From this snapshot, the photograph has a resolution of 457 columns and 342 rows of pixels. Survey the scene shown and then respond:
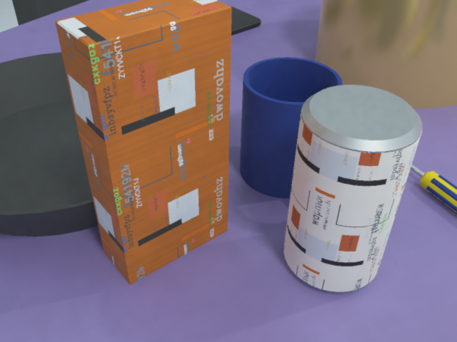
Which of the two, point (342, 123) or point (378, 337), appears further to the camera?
point (378, 337)

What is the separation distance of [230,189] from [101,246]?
114mm

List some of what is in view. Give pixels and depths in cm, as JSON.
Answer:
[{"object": "can", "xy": [348, 184], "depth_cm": 26.2}, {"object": "mug", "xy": [276, 119], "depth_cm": 35.1}]

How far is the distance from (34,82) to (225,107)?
0.277 m

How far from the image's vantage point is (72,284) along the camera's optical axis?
325 millimetres

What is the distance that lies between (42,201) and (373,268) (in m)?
0.250

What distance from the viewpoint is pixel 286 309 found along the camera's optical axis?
0.312m

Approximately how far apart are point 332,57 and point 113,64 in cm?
35.1

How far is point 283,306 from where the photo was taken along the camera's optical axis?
0.314 m

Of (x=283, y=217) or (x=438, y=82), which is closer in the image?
(x=283, y=217)

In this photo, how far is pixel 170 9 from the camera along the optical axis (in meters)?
0.254

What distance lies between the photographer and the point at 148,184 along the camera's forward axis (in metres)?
0.287

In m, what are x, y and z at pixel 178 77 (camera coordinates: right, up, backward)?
(-0.027, 0.050, -0.260)

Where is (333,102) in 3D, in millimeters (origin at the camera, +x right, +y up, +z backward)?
(59, 39, -276)

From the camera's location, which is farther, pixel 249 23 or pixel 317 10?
pixel 317 10

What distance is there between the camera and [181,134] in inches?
11.15

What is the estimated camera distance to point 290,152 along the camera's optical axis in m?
0.366

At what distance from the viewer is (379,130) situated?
0.835 ft
